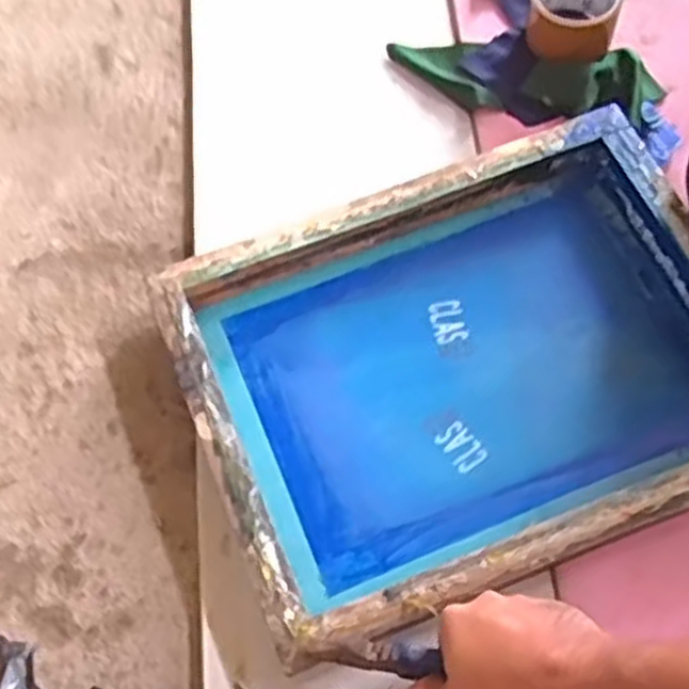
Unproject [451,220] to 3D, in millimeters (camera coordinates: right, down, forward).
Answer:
(97, -110, 774)

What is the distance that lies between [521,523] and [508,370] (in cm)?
14.2

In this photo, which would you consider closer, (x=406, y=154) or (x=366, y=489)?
(x=366, y=489)

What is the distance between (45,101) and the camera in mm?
894

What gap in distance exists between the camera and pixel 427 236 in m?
0.78

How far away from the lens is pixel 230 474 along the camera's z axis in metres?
0.65

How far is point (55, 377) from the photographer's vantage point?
2.462 ft

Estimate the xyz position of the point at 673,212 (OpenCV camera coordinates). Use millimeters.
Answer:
(280, -110, 724)

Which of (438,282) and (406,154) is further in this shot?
(406,154)

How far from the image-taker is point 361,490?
67.8 centimetres

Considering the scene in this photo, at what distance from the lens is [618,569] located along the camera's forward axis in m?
0.64

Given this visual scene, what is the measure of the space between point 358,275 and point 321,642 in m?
0.34

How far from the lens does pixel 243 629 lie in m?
0.63

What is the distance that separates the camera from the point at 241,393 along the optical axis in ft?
2.37

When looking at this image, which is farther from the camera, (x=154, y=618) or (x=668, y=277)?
(x=668, y=277)

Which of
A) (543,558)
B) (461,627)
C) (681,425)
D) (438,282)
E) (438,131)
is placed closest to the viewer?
(461,627)

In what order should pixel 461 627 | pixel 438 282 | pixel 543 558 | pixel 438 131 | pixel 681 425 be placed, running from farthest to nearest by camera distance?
1. pixel 438 131
2. pixel 438 282
3. pixel 681 425
4. pixel 543 558
5. pixel 461 627

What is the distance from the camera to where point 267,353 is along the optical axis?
74.0 cm

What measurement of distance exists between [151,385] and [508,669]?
404 mm

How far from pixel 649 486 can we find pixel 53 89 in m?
0.70

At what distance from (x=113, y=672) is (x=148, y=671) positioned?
27 millimetres

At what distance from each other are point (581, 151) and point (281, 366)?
1.086 ft

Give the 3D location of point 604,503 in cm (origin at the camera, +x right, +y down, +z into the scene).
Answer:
(19.4, 12.0, 61.6)
